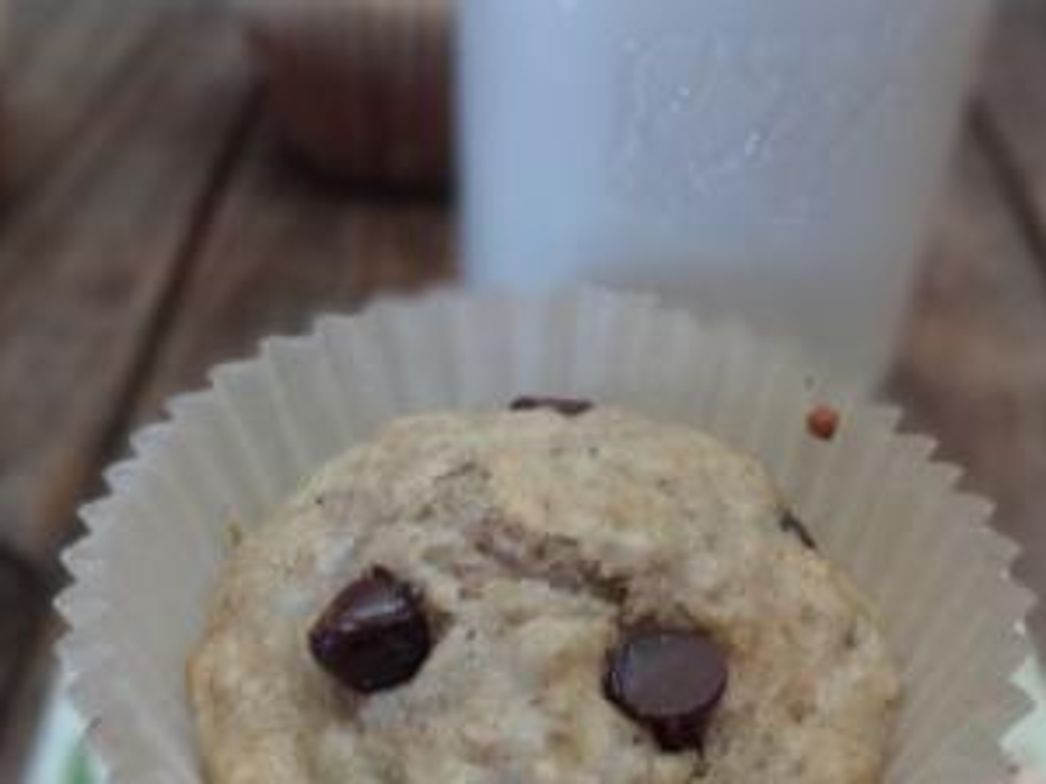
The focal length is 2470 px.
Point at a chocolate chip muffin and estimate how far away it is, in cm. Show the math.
Position in the image: (540, 680)
Edges: (190, 687), (897, 680)
Apparent size = √((897 − 190)² + (687 − 680)²) = 707 px
Physical size ≈ 5.7 cm
Depth = focal length × physical size ÷ apparent size = 2470 × 5.7 ÷ 707 = 19.9 cm
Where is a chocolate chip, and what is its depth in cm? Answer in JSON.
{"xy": [372, 635], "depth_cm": 19.7}
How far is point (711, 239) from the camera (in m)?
0.25
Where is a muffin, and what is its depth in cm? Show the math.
Position in the image: (536, 666)
Edges: (68, 645), (1026, 701)
Apparent size = √((1026 − 68)² + (701 − 645)²) = 960 px
Physical size ≈ 7.9 cm
Depth = focal length × physical size ÷ apparent size = 2470 × 7.9 ÷ 960 = 20.3 cm
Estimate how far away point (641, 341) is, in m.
0.23
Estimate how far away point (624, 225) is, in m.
0.25
